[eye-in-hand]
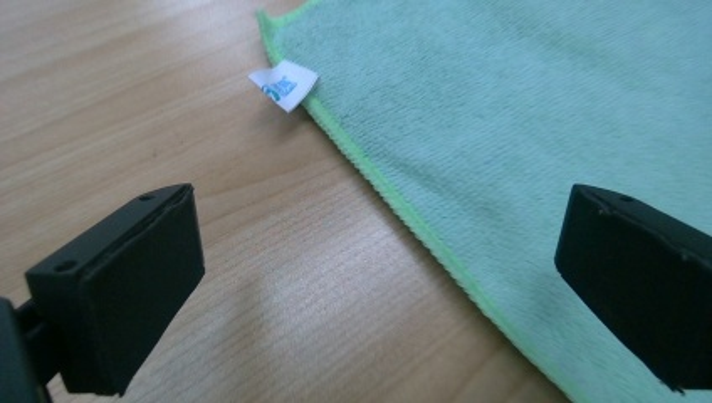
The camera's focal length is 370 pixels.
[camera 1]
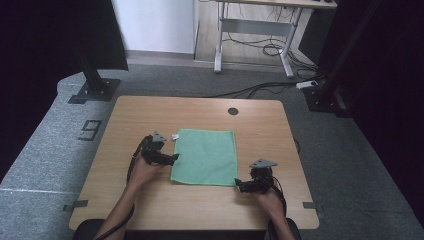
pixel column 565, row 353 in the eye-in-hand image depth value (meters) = 0.115
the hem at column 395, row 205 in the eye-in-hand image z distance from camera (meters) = 0.137
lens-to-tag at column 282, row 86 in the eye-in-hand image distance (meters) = 0.154
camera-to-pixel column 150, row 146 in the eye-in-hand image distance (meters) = 0.147
